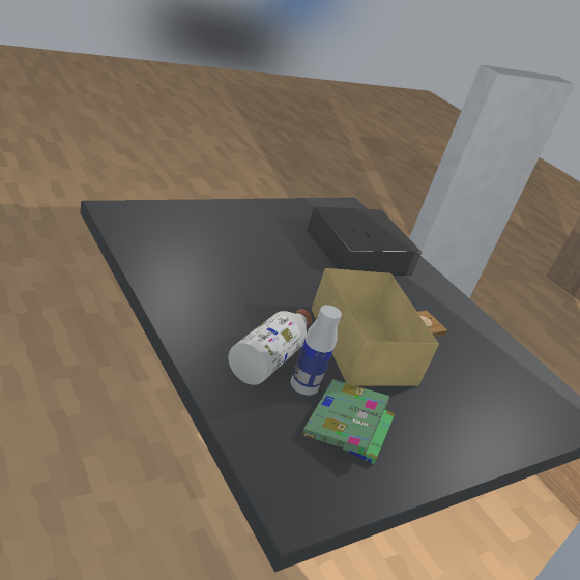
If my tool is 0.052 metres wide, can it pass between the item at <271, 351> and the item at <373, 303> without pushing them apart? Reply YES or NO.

NO

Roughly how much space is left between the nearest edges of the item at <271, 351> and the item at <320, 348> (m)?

0.016 metres

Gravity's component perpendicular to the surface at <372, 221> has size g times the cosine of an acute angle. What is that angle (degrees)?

0°

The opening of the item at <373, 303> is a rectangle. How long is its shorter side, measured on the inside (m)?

0.121 metres

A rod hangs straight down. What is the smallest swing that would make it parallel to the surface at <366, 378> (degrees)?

0°

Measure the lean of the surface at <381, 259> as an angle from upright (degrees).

0°

